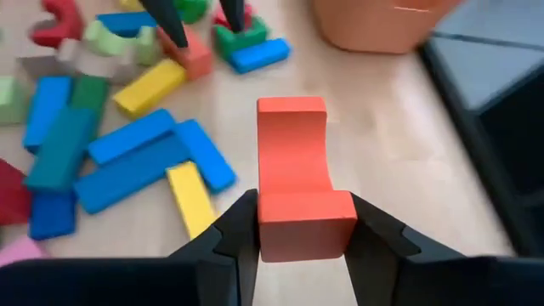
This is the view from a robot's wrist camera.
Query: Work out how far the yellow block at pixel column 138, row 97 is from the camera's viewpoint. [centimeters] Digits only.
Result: 26.5
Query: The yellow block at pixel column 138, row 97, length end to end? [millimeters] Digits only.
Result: 74
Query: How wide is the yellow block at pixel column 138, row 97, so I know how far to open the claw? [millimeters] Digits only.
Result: 29
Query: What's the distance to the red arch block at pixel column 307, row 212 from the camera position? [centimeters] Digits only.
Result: 8.2
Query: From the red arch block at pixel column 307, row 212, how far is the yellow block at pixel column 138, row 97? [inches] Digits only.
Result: 9.5
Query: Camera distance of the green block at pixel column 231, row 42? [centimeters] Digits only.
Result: 30.8
